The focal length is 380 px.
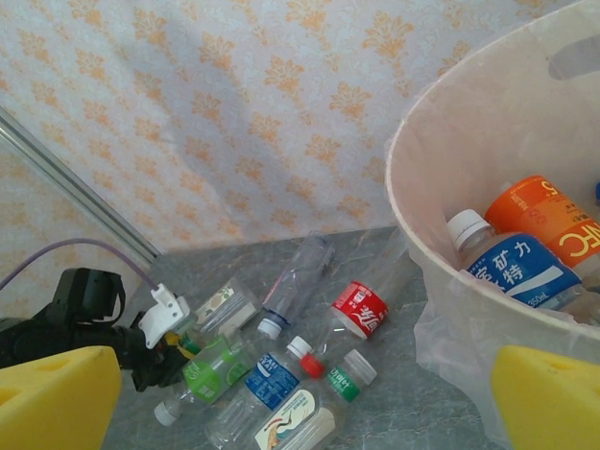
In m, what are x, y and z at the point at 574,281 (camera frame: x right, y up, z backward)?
(0.174, -0.036, -0.234)

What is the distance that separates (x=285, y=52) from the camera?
46.9cm

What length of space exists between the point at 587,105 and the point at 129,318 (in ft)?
2.724

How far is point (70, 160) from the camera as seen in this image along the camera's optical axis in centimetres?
77.2

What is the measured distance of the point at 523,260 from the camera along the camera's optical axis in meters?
0.245

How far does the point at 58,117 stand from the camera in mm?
684

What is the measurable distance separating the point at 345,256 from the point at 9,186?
0.654 metres

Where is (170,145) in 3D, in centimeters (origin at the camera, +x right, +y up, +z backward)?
(-22.7, 13.9, -65.6)

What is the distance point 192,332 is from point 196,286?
0.617ft

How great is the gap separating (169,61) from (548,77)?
0.463 metres

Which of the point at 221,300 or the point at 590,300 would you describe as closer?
the point at 590,300

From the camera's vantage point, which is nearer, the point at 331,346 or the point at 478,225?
the point at 478,225

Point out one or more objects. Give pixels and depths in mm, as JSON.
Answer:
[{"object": "orange bottle", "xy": [541, 208], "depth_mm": 281}, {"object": "bin", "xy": [472, 130], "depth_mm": 294}]

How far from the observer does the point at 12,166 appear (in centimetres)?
72.8

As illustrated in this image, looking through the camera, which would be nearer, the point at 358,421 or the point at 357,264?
the point at 358,421

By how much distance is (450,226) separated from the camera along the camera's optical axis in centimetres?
29.6

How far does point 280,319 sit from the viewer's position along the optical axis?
547mm

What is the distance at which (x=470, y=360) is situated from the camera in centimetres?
18.4
